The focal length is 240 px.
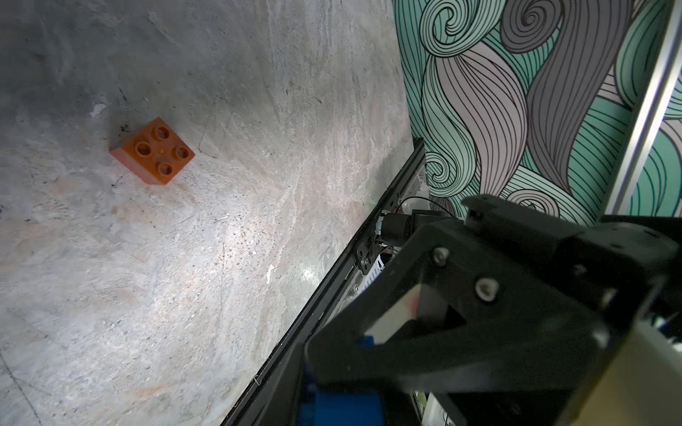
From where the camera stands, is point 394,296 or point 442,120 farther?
point 442,120

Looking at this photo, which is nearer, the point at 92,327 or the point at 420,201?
the point at 92,327

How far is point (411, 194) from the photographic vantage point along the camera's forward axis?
61.2 cm

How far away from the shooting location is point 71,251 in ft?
0.531

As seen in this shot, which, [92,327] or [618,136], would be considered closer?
[92,327]

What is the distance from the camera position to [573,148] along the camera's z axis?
513 millimetres

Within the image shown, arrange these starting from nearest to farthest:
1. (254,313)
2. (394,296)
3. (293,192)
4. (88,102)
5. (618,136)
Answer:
(394,296), (88,102), (254,313), (293,192), (618,136)

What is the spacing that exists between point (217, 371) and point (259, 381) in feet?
0.214

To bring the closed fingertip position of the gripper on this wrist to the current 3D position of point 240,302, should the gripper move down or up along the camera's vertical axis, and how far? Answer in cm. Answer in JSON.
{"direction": "down", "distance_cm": 3.7}

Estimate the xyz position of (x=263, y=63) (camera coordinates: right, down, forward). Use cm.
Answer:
(-8.1, -15.8, 26.2)

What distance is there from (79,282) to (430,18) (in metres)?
0.676

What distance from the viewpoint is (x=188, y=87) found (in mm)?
209

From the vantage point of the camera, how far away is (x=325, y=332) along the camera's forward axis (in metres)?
0.084

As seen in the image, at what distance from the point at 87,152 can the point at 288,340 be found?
27.8 cm

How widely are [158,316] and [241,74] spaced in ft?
0.741

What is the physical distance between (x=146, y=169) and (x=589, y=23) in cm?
67.5

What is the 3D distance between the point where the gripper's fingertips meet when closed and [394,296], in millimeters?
31

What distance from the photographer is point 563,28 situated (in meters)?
0.427

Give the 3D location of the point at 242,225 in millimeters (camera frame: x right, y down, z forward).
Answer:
(-101, 9, 258)

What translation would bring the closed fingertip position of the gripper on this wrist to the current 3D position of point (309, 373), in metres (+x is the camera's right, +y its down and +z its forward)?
(-0.009, -0.004, -0.019)

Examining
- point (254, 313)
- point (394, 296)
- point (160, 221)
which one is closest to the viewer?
point (394, 296)

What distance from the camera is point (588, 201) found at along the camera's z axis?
0.552 meters

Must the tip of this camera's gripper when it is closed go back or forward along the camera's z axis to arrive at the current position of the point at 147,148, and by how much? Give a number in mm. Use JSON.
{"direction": "forward", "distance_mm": 69}

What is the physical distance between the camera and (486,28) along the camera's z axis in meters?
0.477

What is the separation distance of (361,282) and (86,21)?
0.432 meters

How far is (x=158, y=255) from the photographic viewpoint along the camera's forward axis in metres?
0.201

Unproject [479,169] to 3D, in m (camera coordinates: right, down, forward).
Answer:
(0.383, -0.120, 0.640)
